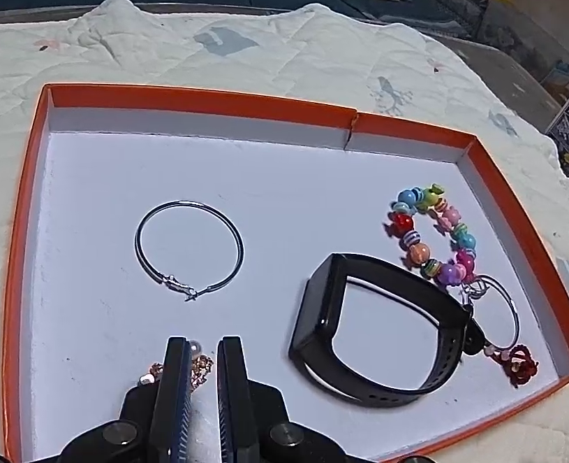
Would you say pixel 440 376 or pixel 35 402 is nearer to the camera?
pixel 35 402

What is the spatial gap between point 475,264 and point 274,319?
151 mm

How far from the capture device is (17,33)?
9.91 inches

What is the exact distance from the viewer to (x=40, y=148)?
0.17 metres

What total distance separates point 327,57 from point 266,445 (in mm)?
341

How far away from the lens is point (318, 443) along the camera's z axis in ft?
0.26

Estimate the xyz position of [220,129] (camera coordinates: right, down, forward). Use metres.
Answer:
(-0.035, -0.058, 0.237)

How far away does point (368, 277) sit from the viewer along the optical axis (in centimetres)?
20.7

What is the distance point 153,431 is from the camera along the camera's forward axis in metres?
0.08

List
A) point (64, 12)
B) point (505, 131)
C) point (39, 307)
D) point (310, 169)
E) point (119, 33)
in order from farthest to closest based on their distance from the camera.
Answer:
point (505, 131)
point (64, 12)
point (119, 33)
point (310, 169)
point (39, 307)

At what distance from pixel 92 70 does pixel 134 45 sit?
42mm

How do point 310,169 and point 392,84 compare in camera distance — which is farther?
point 392,84

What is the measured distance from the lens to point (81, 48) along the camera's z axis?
0.852ft

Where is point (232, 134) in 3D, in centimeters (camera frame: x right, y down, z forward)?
(-2.9, -5.6, 24.2)

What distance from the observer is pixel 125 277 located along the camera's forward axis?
169 mm

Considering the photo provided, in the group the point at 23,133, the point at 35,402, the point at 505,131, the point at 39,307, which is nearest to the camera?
the point at 35,402

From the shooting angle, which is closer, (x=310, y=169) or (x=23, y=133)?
(x=23, y=133)

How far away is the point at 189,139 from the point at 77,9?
0.693 feet

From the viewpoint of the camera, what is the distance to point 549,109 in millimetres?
581

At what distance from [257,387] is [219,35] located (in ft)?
0.99

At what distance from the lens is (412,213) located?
0.26 meters

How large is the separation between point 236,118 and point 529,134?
1.164 ft

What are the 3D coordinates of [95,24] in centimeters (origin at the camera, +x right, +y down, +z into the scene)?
(-13.6, -15.8, 27.3)
